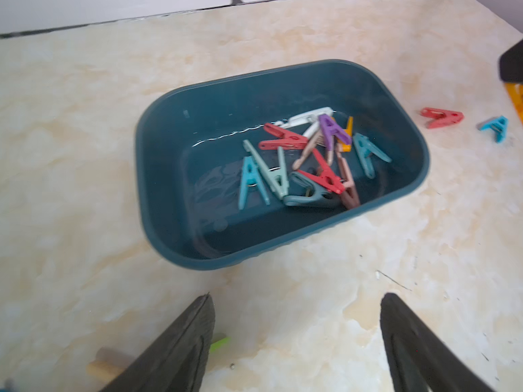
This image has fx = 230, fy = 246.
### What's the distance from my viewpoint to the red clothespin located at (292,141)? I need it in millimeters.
262 mm.

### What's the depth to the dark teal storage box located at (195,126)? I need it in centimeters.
24 cm.

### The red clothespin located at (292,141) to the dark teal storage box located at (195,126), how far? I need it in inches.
4 in.

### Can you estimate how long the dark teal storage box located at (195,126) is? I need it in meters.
0.25 m.

